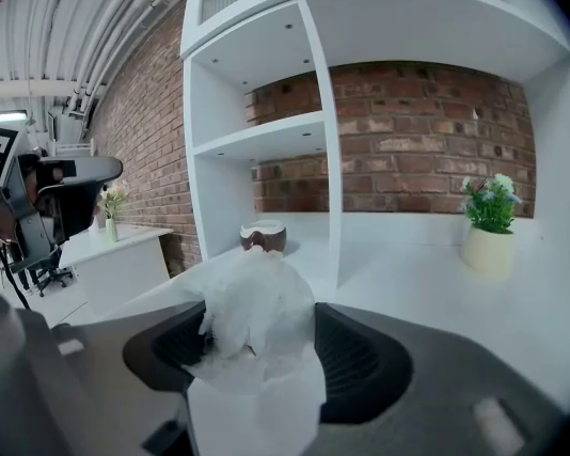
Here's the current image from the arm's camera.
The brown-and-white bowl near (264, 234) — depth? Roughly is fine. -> Approximately 0.29 metres.
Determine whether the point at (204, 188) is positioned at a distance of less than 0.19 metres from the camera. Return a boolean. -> False
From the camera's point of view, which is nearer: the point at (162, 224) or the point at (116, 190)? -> The point at (116, 190).
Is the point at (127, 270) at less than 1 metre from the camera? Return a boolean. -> True
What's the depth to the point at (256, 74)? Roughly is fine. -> Approximately 0.33 metres.
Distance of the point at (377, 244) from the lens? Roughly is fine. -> Approximately 0.39 metres.
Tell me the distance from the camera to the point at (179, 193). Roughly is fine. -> Approximately 0.74 metres.
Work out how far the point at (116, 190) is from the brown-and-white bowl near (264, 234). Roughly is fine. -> Approximately 0.82 metres.
